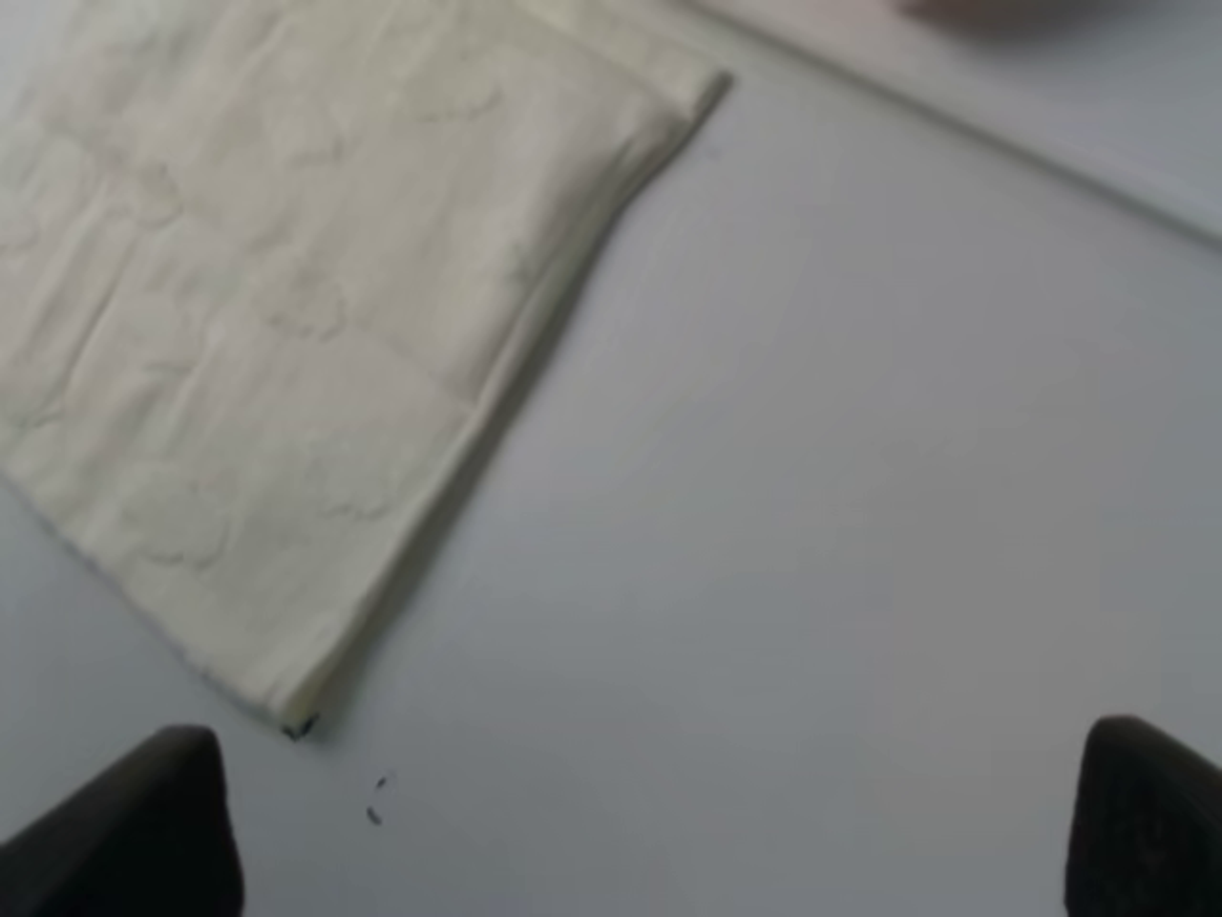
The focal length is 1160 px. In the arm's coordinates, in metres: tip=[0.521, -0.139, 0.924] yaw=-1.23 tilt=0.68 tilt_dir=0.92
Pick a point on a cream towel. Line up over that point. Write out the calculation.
Cream towel: at (327, 325)
Where the gripper would land: (910, 690)
Error right in the image ≈ -0.174 m
Error up in the image ≈ 0.111 m
Image right, in the arm's axes = (cos(yaw), sin(yaw)) = (cos(-1.23), sin(-1.23)) = (0.334, -0.942)
Image up, in the arm's axes = (-sin(yaw), cos(yaw)) = (0.942, 0.334)
Move = error right * image right + error up * image up = -0.174 * (0.334, -0.942) + 0.111 * (0.942, 0.334) = (0.046, 0.201) m
Target = tip + move = (0.521, -0.139) + (0.046, 0.201) = (0.567, 0.062) m
Distance to move = sqrt(0.046^2 + 0.201^2) = 0.206 m
Lined up already (within 0.02 m)? 0.206 >= 0.02, so no
